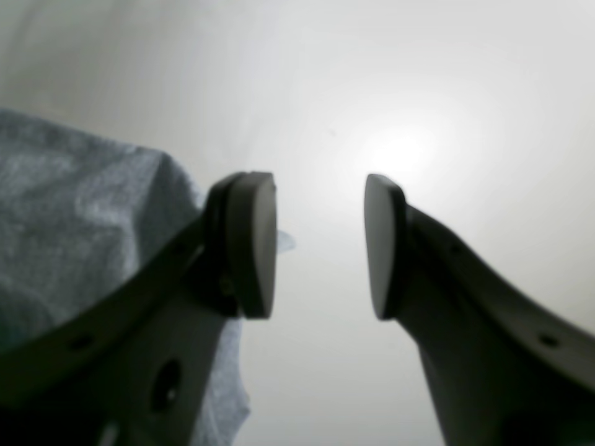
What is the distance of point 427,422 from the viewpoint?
0.298m

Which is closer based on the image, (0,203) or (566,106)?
(0,203)

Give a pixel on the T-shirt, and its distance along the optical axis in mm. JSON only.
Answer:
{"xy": [40, 204], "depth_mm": 173}

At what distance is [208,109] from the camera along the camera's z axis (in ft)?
0.768

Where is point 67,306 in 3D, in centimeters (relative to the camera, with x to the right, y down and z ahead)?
(-11.5, 4.2, 17.8)

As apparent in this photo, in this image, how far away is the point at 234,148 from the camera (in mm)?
240

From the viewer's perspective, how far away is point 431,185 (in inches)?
12.32

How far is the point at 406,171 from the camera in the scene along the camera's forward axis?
301 mm

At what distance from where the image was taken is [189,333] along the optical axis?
7.9cm

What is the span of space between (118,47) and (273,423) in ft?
0.880

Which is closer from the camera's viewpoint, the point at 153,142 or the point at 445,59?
the point at 153,142

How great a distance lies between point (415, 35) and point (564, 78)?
25.3cm

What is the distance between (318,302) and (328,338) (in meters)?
0.030

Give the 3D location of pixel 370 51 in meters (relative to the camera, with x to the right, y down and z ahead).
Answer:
(0.065, -0.150, 0.293)

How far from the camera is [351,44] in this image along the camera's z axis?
0.935 feet

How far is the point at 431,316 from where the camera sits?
7.9 cm

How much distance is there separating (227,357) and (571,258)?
0.423m
